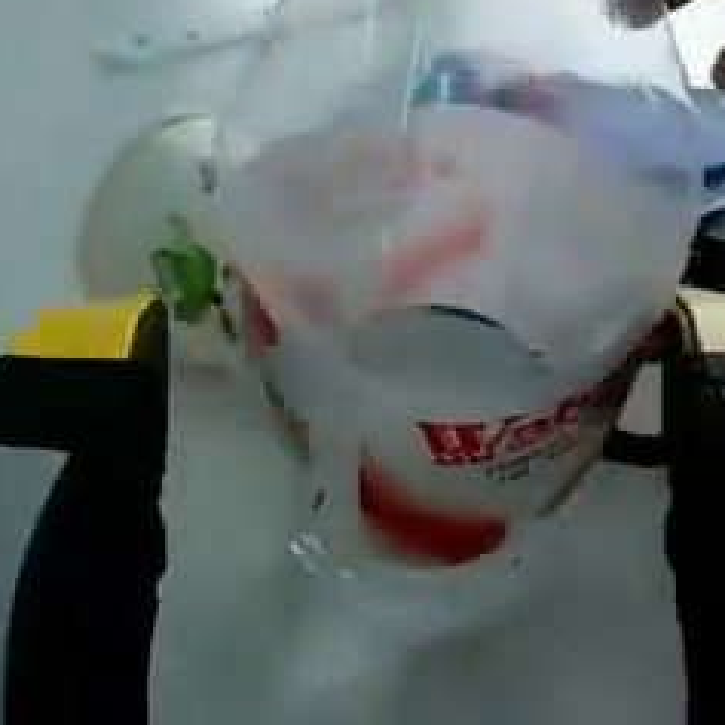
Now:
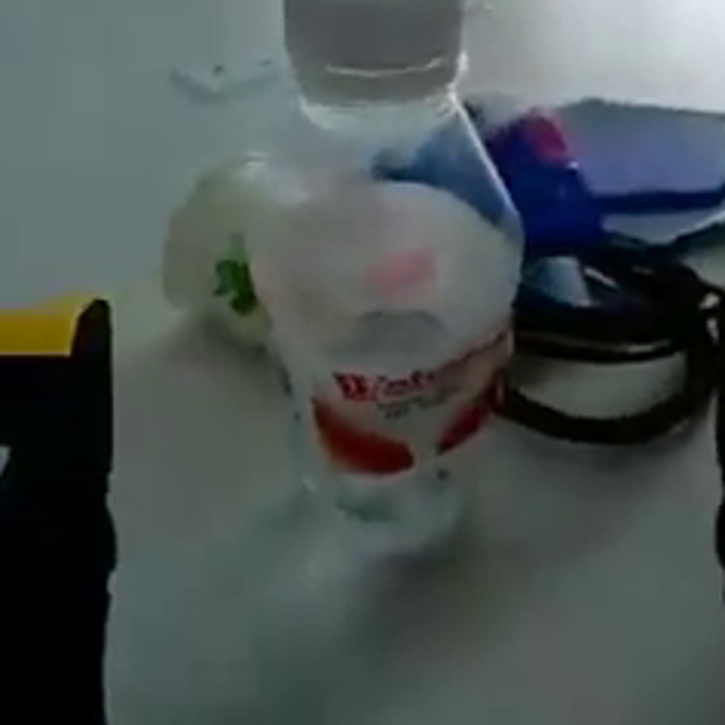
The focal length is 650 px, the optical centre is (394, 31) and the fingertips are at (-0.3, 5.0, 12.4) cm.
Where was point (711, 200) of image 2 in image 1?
[722, 177]
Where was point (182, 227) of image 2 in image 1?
[99, 209]
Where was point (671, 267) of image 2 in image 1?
[714, 245]
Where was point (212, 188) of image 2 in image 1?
[136, 157]
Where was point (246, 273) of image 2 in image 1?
[202, 264]
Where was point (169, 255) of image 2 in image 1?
[84, 240]
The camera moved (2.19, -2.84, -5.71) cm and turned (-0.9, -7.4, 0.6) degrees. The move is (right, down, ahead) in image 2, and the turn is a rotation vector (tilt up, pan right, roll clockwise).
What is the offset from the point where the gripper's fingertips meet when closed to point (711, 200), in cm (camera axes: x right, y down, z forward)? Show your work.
In image 1: (722, 177)
Lens distortion: large, but it has little effect on this depth
Corrected for the turn = (722, 177) rotated by (0.9, 7.4, -0.6) degrees = (836, 173)
Disparity in x = 836 − 711 = 125 px
Pixels from centre = 836 − 394 = 442 px
Depth = (focal length × move right − pixels from centre × move ahead) ÷ disparity = (650 × 2.19 − 442 × (-5.71)) ÷ 125 = (1423.5 − (-2523.82)) ÷ 125 = 3947.32 ÷ 125 = 31.6 cm
Right of the camera ≈ 17.3 cm
Down from the camera ≈ 9.2 cm
Offset = (right, down, depth) − fingertips = (17.3, 9.2, 31.6) − (-0.3, 5.0, 12.4) = (17.6, 4.2, 19.2) cm
Would the fingertips close on that exact spot? no
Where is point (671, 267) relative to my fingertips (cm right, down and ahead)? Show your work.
In image 1: (714, 245)
Lens distortion: large, but it has little effect on this depth
Corrected for the turn = (714, 245) rotated by (0.9, 7.4, -0.6) degrees = (826, 246)
Disparity in x = 826 − 671 = 155 px
Pixels from centre = 826 − 394 = 432 px
Depth = (focal length × move right − pixels from centre × move ahead) ÷ disparity = (650 × 2.19 − 432 × (-5.71)) ÷ 155 = (1423.5 − (-2466.72)) ÷ 155 = 3890.22 ÷ 155 = 25.1 cm
Right of the camera ≈ 12.0 cm
Down from the camera ≈ 10.3 cm
Offset = (right, down, depth) − fingertips = (12.0, 10.3, 25.1) − (-0.3, 5.0, 12.4) = (12.3, 5.3, 12.7) cm
Would the fingertips close on that exact spot? no
